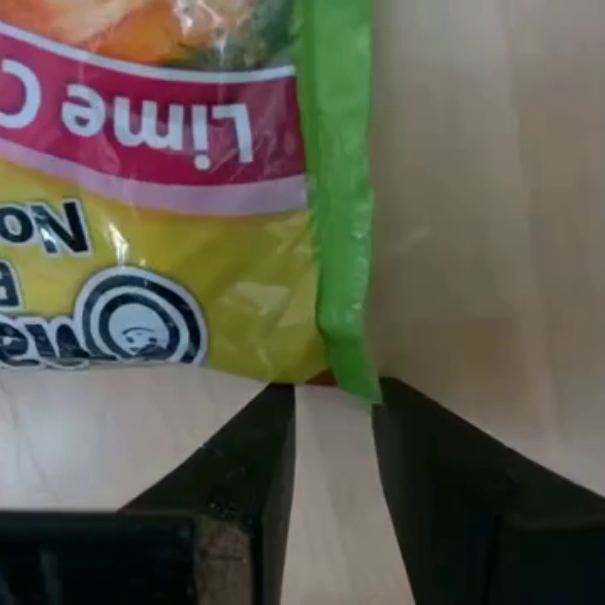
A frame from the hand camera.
> Could you tell me how far to the left or right the packet is from the fingers? Roughly is fine.
left by 0.05 m
> Compute the depth of the packet in camera coordinates. Roughly is fine.
0.09 m
